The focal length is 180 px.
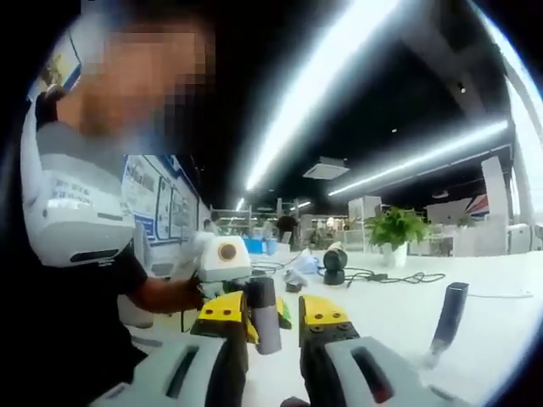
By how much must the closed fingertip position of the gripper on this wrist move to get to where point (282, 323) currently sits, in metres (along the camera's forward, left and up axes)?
(0.015, 0.009, -0.053)

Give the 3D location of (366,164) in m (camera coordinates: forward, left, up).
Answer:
(3.854, -2.101, 1.050)

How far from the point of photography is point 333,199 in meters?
5.237

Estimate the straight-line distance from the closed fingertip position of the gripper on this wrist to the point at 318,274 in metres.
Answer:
0.732

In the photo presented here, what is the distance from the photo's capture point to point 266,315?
0.129 meters

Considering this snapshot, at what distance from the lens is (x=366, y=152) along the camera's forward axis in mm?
3389

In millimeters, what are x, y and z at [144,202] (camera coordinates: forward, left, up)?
(1872, 1780, 72)

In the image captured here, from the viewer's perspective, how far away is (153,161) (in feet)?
6.753

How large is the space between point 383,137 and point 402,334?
11.471 feet

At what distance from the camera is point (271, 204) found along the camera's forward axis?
5690mm

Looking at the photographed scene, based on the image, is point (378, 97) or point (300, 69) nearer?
point (300, 69)

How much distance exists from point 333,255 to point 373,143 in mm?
3273

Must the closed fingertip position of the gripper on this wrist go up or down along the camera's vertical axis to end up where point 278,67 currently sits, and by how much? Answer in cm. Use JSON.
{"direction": "up", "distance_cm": 168.2}

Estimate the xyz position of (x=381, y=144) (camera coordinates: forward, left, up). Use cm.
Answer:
(303.0, -205.3, 127.5)

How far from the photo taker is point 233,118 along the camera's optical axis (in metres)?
2.544

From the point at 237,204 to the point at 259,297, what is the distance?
6.137 metres

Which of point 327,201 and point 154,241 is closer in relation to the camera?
point 154,241

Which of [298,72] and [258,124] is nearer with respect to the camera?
[298,72]

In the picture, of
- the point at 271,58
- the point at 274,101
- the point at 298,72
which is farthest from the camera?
the point at 274,101

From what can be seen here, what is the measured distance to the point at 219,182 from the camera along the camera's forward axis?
5264 millimetres

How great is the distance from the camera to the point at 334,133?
9.578 feet

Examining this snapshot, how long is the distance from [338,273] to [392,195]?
5.400m

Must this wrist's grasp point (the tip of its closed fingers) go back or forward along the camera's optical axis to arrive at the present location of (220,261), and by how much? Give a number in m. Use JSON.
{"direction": "forward", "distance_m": 0.092}

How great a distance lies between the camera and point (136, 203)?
5.358 feet

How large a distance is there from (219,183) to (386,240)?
5226 millimetres

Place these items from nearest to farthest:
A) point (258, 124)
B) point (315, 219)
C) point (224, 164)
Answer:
point (258, 124) → point (224, 164) → point (315, 219)

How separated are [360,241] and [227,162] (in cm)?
338.5
